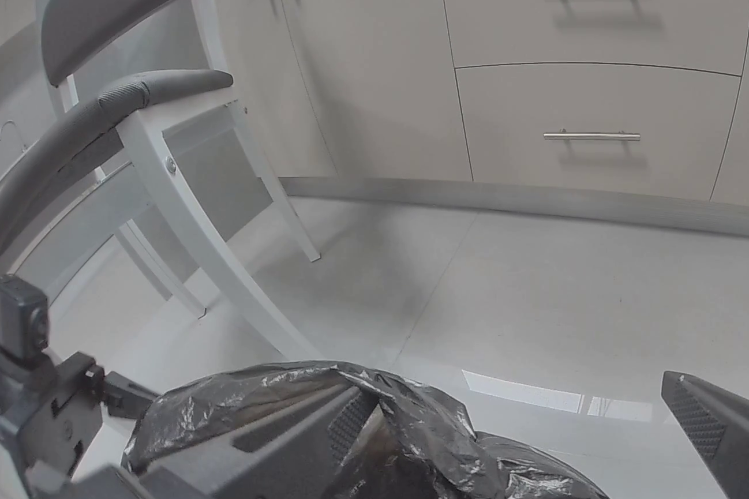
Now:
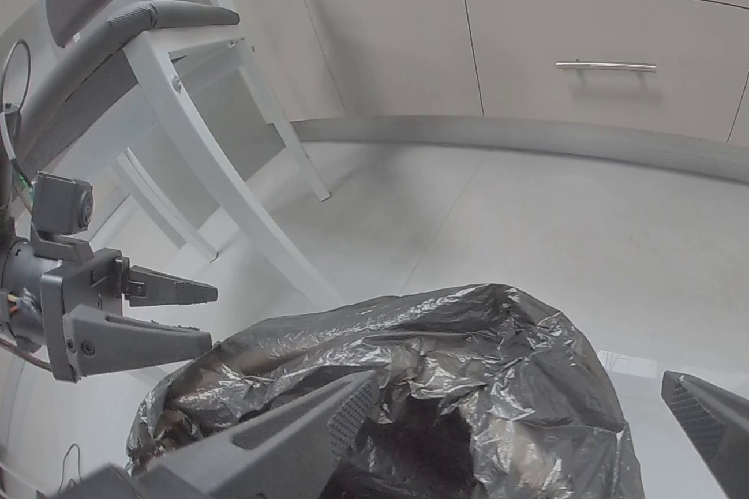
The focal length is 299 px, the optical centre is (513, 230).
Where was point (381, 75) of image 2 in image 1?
[372, 139]
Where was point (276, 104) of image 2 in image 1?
[267, 165]
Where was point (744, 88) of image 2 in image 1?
[724, 150]
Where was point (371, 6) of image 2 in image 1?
[363, 71]
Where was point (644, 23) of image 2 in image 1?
[628, 93]
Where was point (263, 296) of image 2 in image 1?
[253, 359]
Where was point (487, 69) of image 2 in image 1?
[477, 137]
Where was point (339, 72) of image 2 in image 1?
[330, 134]
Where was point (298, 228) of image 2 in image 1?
[288, 289]
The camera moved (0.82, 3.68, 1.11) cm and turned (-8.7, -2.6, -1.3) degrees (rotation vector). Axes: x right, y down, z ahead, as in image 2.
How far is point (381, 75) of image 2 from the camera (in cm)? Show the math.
Same point in image 1: (372, 139)
Lens distortion: too large to triangulate
Depth: about 55.9 cm
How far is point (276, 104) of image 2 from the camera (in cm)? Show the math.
Same point in image 1: (267, 165)
Lens distortion: too large to triangulate
Depth: about 45.0 cm
